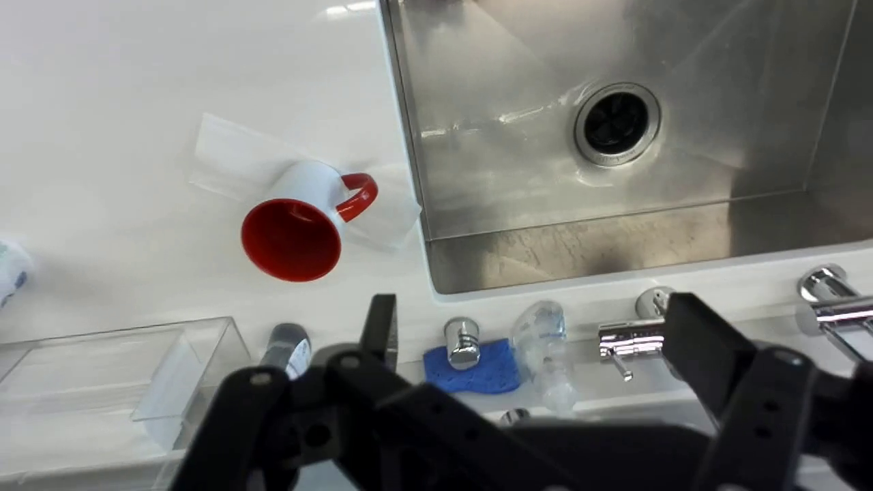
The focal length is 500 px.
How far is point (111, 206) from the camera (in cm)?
54.1
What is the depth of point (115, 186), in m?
0.529
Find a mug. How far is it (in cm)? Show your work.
Location: (298, 219)
Opposite edges: (270, 274), (334, 168)
Size in the image = sqrt((334 - 270)^2 + (274 - 168)^2) = 124 px
Physical size: about 12.7 cm
Distance from the camera = focal length * physical size / size in the image = 500 * 12.7 / 124 = 51.2 cm
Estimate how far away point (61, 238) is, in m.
0.559
